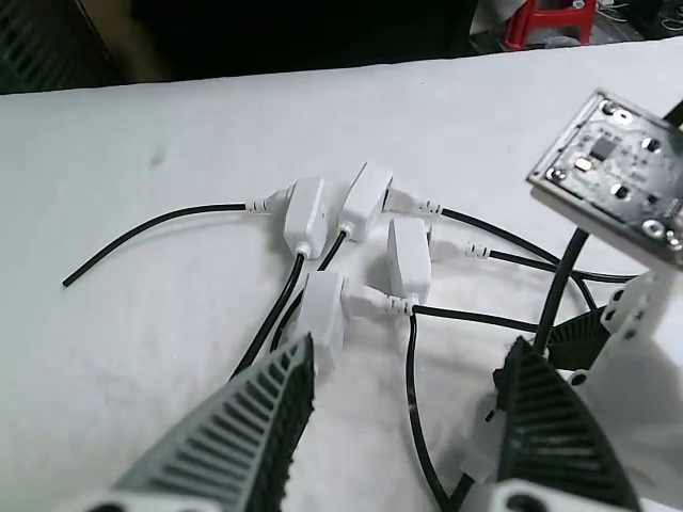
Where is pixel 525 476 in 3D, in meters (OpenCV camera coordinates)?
(0.031, 0.038, 0.083)

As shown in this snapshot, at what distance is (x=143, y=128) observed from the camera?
1.357ft

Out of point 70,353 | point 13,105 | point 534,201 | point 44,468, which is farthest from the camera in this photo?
point 13,105

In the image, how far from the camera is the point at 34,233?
1.112 feet

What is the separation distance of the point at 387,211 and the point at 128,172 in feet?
0.68

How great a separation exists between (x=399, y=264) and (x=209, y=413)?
18.6cm

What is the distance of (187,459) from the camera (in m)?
0.08

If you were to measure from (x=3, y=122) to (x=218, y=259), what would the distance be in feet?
0.93

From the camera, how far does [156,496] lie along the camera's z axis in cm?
7.3

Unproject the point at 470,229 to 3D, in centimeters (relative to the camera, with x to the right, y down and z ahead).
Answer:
(8.3, -1.7, 31.6)

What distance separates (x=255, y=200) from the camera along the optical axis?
347 mm

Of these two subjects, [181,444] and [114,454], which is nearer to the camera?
[181,444]

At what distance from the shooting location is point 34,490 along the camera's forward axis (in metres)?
0.23

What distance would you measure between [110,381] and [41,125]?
0.930ft

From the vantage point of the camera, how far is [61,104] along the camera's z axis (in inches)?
17.68

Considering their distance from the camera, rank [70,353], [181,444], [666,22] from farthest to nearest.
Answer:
[666,22]
[70,353]
[181,444]

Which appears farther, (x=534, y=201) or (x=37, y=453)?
(x=534, y=201)

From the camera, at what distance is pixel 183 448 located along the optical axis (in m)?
0.08

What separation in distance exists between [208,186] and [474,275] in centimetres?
20.3

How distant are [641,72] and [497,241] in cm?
24.9

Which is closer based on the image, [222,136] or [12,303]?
[12,303]

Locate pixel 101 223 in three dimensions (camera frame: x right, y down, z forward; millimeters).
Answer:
(-170, -23, 341)

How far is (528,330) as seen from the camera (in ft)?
0.79
